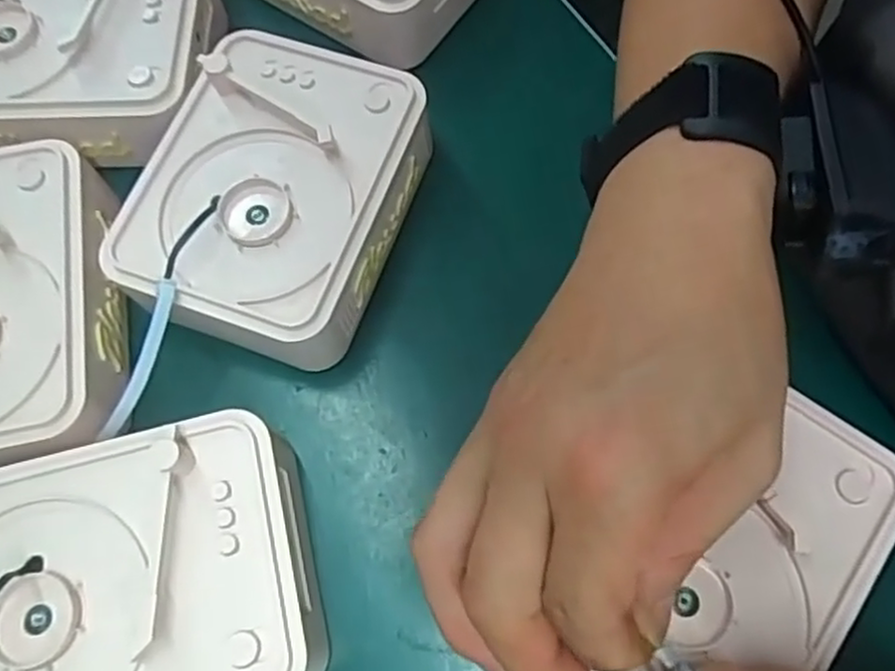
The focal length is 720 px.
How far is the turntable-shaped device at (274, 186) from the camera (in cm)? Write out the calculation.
Edge pixels: (332, 51), (210, 336)
Real size ≈ 13.2 cm
Apparent size = √((332 - 210)² + (336 - 51)²) = 310 px
Distance = focal length × real size / apparent size = 720 × 13.2 / 310 = 30.7 cm
